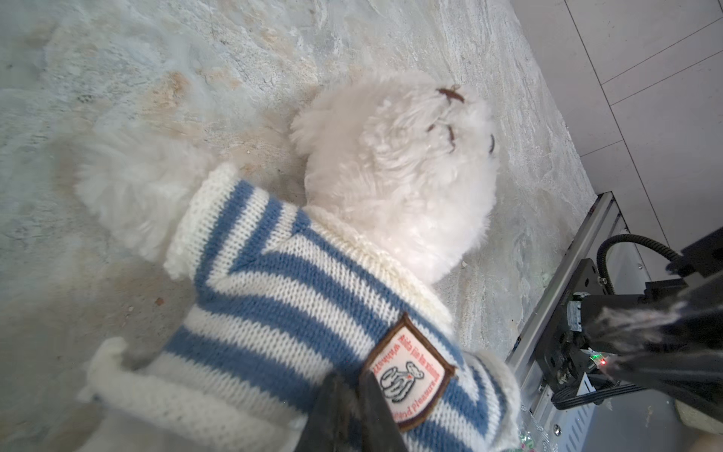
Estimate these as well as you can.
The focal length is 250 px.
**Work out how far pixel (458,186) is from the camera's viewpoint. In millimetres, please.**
Approximately 113 millimetres.

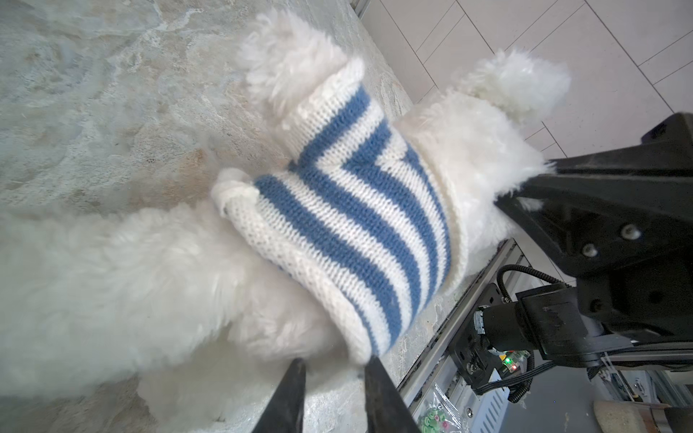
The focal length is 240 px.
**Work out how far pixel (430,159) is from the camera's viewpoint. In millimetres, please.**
Approximately 114 millimetres.

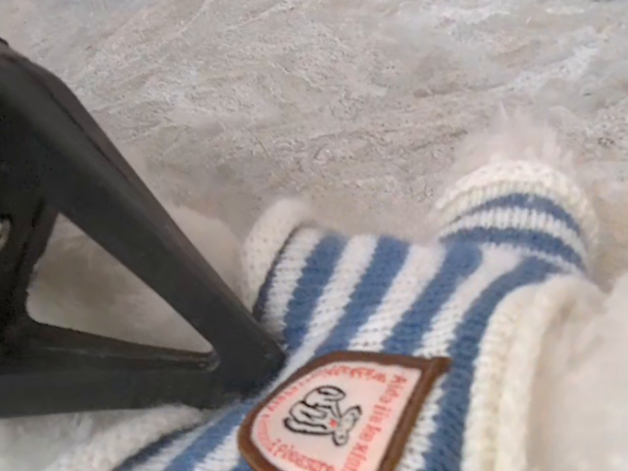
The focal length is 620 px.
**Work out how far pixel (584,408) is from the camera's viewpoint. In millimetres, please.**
Approximately 103 millimetres.

